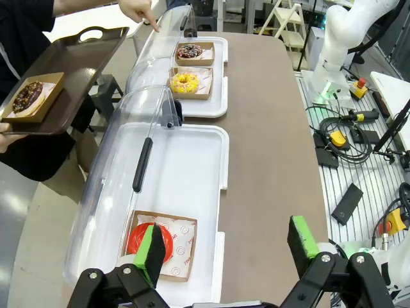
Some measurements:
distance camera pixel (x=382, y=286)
6.2cm.

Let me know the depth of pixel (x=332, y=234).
60.8cm.

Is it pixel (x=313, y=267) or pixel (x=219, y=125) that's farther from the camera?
Pixel (x=219, y=125).

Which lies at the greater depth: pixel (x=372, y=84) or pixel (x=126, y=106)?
Pixel (x=372, y=84).

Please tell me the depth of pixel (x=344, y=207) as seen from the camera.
63.7cm.

